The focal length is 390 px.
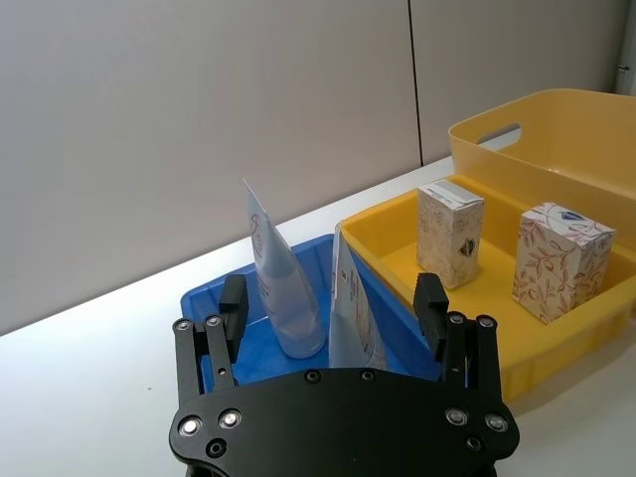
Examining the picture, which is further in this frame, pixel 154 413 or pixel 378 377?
pixel 154 413

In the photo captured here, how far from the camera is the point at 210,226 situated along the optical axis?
1.812 feet

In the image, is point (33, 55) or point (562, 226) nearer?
point (562, 226)

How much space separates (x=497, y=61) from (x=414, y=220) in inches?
13.94

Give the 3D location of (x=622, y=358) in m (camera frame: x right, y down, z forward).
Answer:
(0.252, 0.098, 0.320)

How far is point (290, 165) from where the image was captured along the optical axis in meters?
0.562

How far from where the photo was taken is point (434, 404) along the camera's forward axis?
0.116 meters

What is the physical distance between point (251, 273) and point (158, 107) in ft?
0.737

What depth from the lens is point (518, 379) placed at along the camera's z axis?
0.937 ft

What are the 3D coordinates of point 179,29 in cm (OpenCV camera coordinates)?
(-14.9, -22.7, 41.9)

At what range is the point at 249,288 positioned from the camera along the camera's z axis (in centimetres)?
41.1

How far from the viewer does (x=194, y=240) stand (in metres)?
0.552

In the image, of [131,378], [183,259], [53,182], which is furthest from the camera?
[183,259]

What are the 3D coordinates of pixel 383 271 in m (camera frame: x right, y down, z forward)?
(0.061, 0.030, 0.360)

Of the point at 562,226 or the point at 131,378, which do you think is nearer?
the point at 562,226

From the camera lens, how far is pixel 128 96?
0.429m

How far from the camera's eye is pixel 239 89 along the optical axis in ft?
1.568

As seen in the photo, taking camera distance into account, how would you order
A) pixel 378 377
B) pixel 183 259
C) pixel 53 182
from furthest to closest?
1. pixel 183 259
2. pixel 53 182
3. pixel 378 377

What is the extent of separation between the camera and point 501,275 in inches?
16.41

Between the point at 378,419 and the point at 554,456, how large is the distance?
0.240m

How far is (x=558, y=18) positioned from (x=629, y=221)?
1.657 feet

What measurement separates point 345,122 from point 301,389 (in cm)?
49.9

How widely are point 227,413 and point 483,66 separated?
0.675m
